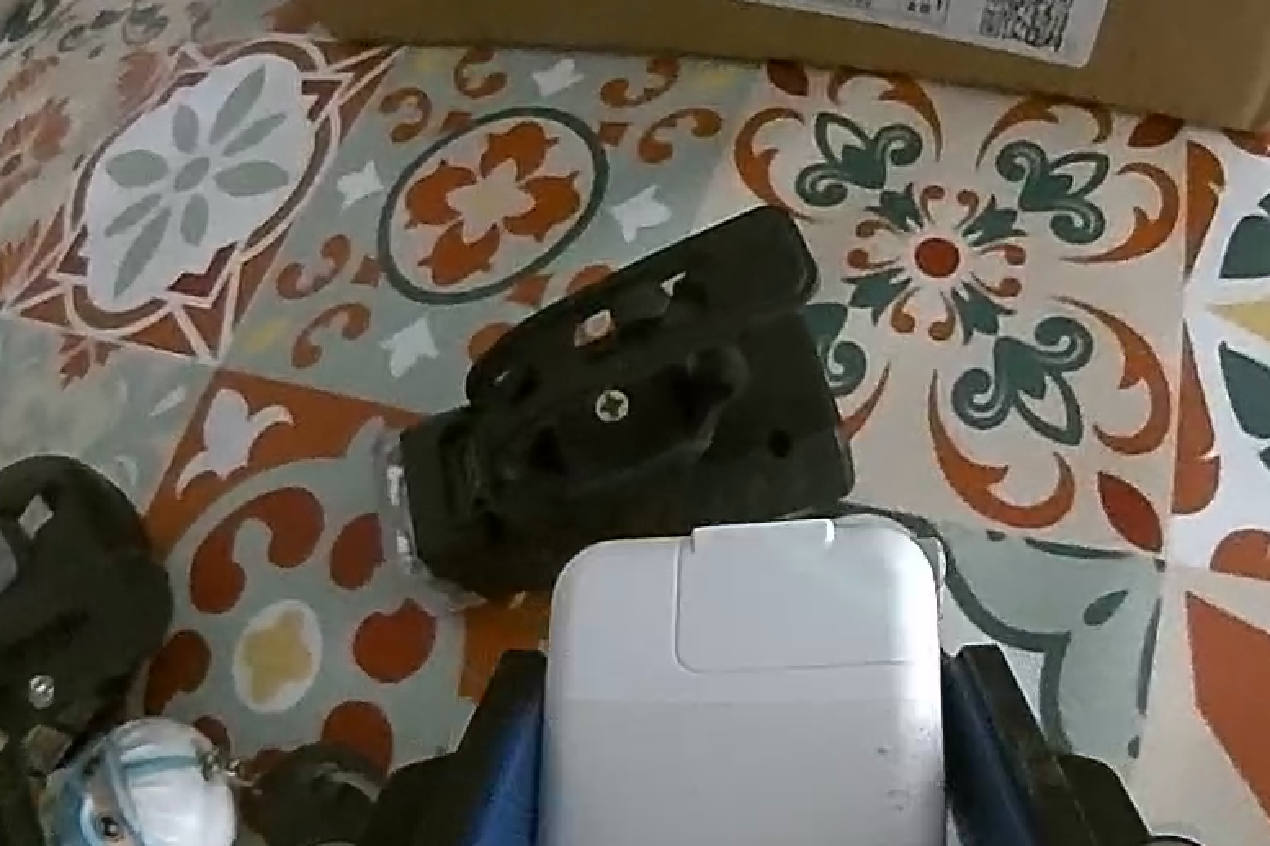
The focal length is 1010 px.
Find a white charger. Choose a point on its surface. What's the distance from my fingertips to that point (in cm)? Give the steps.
Where the fingertips would meet: pixel (756, 693), depth ≈ 12.9 cm
White charger: pixel (747, 680), depth ≈ 10.0 cm
Forward = object depth - fingertip depth = 10.0 - 12.9 = -2.9 cm
Right of the fingertips ≈ -0.1 cm
Down from the fingertips ≈ -1.0 cm
Straight-line distance = √(forward² + right² + down²) = √((-2.9)² + (-0.1)² + (-1.0)²) = 3.1 cm
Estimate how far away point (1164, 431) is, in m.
0.157
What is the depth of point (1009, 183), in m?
0.186
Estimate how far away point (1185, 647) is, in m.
0.140
